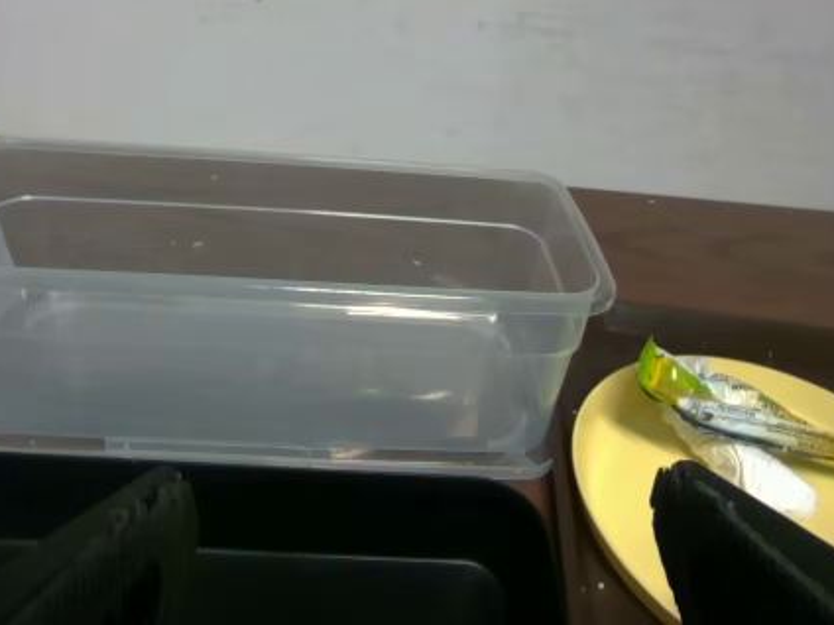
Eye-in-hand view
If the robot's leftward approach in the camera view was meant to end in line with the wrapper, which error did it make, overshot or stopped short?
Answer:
Overshot.
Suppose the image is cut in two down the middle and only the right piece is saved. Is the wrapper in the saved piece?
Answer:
Yes.
